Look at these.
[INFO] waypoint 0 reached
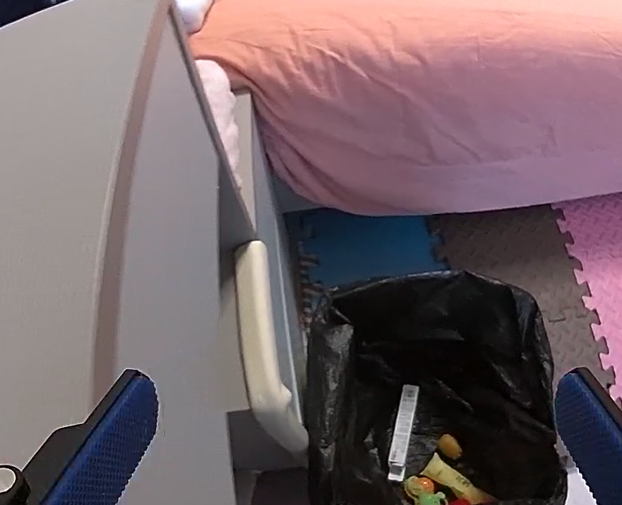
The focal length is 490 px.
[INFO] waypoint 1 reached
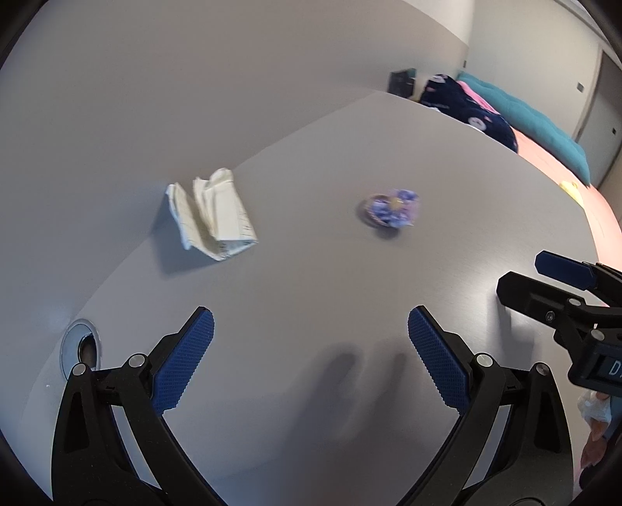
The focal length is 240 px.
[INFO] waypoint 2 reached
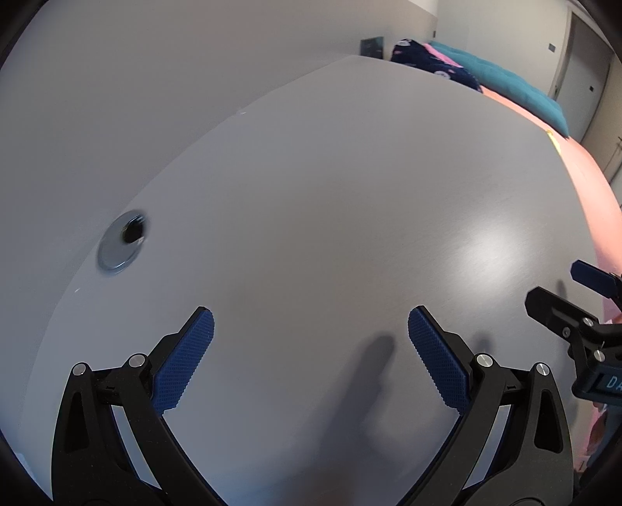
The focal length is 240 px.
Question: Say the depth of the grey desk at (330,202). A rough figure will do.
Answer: about 167 mm

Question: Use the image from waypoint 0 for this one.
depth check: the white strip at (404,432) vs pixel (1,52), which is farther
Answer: the white strip at (404,432)

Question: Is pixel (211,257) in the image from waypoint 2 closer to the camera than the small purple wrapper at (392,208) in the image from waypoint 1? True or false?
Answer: true

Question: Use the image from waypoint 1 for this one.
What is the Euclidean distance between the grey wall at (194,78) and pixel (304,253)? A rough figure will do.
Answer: about 163 mm

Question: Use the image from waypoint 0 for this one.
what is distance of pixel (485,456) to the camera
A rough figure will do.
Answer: about 696 mm

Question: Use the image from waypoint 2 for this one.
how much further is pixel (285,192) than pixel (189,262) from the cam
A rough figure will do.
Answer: about 28 mm

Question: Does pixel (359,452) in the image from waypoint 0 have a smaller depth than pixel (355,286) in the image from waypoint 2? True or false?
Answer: false

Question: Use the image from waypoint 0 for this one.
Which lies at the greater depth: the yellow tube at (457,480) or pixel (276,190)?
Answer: pixel (276,190)

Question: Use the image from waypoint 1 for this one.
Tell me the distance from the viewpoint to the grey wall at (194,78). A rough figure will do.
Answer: about 133 mm

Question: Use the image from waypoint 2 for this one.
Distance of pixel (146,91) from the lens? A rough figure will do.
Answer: about 150 mm

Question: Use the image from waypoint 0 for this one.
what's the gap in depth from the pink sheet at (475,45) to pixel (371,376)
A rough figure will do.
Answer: about 147 mm

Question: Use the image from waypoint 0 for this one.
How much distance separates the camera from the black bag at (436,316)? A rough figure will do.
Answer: about 727 mm

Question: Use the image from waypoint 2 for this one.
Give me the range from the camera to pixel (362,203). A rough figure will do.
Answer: about 166 mm

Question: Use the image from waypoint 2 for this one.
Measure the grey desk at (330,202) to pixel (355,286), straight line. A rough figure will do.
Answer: about 65 mm

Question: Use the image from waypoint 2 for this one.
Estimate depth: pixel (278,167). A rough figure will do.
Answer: about 190 mm

